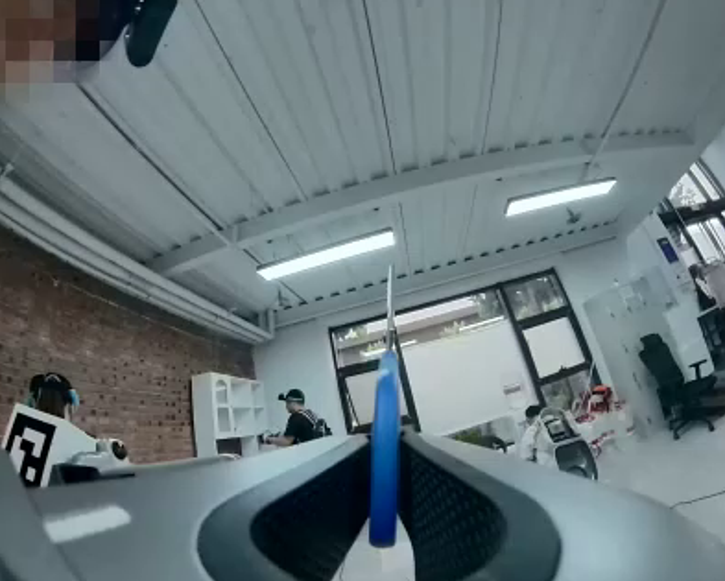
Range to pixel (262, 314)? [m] 3.824 m
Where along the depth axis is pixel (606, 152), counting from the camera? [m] 1.716 m
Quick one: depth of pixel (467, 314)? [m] 3.629 m
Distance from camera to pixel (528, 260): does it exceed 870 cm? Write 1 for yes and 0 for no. 0
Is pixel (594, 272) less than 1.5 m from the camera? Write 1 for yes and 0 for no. 0
